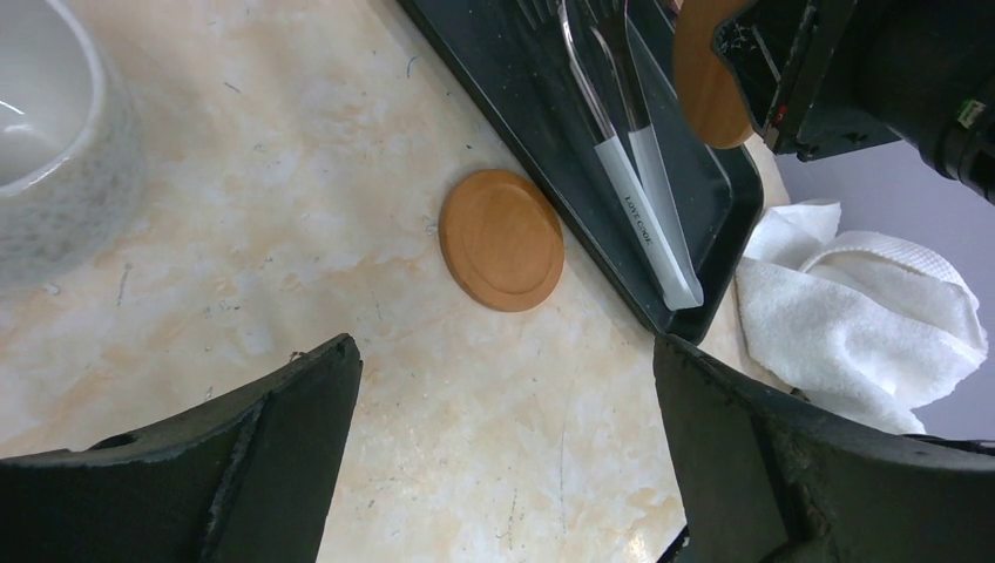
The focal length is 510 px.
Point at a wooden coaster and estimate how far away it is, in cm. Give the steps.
Pixel: (499, 223)
Endpoints: (469, 176), (533, 305)
Apparent span = √((533 − 469)² + (305 − 176)²) = 144 px
True span ≈ 8.8 cm
Distance from the camera = focal length × true span ÷ apparent span = 510 × 8.8 ÷ 144 = 31.2 cm
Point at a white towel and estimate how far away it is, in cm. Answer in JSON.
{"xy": [858, 305], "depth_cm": 41.9}
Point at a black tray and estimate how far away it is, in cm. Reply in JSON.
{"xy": [499, 70], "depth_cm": 34.4}
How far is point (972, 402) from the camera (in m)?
0.584
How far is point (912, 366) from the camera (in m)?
0.427
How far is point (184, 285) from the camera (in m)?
0.215
